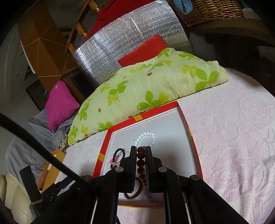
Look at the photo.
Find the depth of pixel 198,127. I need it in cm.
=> ~23.8cm
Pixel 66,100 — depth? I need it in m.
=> ~0.708m
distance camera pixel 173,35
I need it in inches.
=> ~23.5in
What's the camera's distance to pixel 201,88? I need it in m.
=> ~0.312m
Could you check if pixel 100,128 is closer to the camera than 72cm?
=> yes
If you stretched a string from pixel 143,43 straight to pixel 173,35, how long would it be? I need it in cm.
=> ~24.8cm
